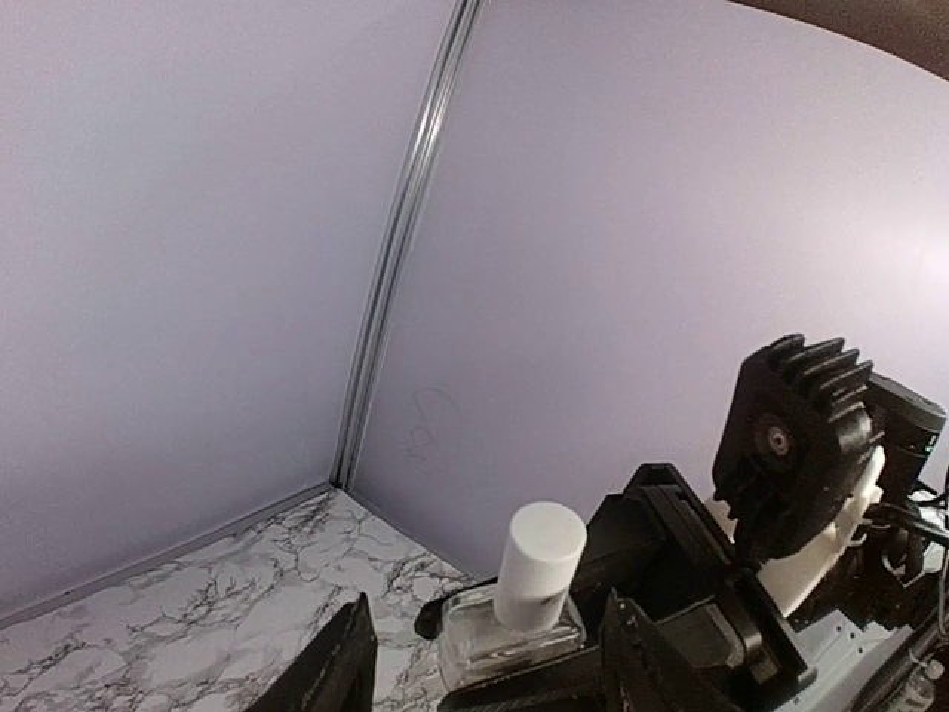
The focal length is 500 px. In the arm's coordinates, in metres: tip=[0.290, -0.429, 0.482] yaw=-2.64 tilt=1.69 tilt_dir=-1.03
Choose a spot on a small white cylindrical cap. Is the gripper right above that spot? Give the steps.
Small white cylindrical cap: at (544, 545)
Spot straight below the gripper: (488, 626)
Error right in the picture ~ 0.006 m
Error up in the picture ~ 0.006 m
Picture right, in the arm's axes = (cos(yaw), sin(yaw)) = (cos(-2.64), sin(-2.64)) = (-0.877, -0.481)
Picture up, in the arm's axes = (-sin(yaw), cos(yaw)) = (0.481, -0.877)
Move = error right * picture right + error up * picture up = 0.006 * (-0.877, -0.481) + 0.006 * (0.481, -0.877) = (-0.002, -0.008) m
Goal = tip + move = (0.290, -0.429) + (-0.002, -0.008) = (0.288, -0.437) m
Length of the move = sqrt((-0.002)**2 + (-0.008)**2) = 0.008 m
Lined up (within 0.02 m)? 0.008 < 0.02, so yes
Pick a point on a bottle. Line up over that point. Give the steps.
Bottle: at (515, 623)
Spot straight below the gripper: (488, 626)
Error right in the picture ~ 0.009 m
Error up in the picture ~ 0.010 m
Picture right, in the arm's axes = (cos(yaw), sin(yaw)) = (cos(-2.64), sin(-2.64)) = (-0.877, -0.481)
Picture up, in the arm's axes = (-sin(yaw), cos(yaw)) = (0.481, -0.877)
Move = error right * picture right + error up * picture up = 0.009 * (-0.877, -0.481) + 0.010 * (0.481, -0.877) = (-0.003, -0.013) m
Goal = tip + move = (0.290, -0.429) + (-0.003, -0.013) = (0.287, -0.442) m
Length of the move = sqrt((-0.003)**2 + (-0.013)**2) = 0.013 m
Lined up already (within 0.02 m)? 0.013 < 0.02, so yes
